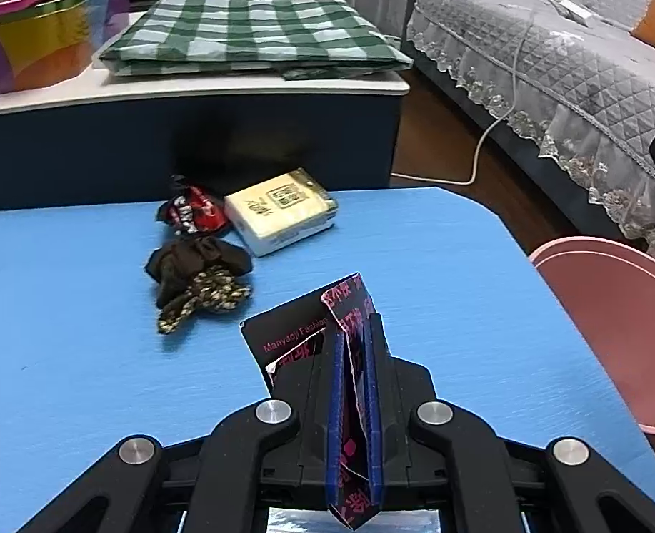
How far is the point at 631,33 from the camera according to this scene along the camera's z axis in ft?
3.340

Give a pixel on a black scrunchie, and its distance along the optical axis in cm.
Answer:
[198, 276], 26.7 cm

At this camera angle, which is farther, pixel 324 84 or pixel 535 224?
pixel 535 224

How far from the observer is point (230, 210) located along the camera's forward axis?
33.3 cm

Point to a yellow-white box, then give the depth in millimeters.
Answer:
(278, 211), 323 millimeters

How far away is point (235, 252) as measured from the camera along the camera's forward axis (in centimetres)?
28.8

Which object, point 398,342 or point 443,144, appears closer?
point 398,342

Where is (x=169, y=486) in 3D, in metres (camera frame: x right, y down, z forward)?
(-0.028, 0.039, 0.067)

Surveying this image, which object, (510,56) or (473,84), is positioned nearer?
(510,56)

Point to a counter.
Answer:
[126, 93]

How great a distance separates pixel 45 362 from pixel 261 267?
16.8cm

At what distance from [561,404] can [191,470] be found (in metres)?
0.245

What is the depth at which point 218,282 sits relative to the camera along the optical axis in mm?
272

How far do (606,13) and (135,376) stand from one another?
1.798m

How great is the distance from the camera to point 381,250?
34.0 cm

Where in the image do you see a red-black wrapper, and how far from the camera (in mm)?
(191, 208), 321 mm

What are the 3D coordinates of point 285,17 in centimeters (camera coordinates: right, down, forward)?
(-5.3, -28.8, 45.4)

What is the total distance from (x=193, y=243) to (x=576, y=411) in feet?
0.879

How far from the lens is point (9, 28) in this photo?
0.259 meters

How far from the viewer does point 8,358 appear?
230 millimetres

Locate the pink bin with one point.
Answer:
[626,323]

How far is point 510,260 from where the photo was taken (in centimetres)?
34.2
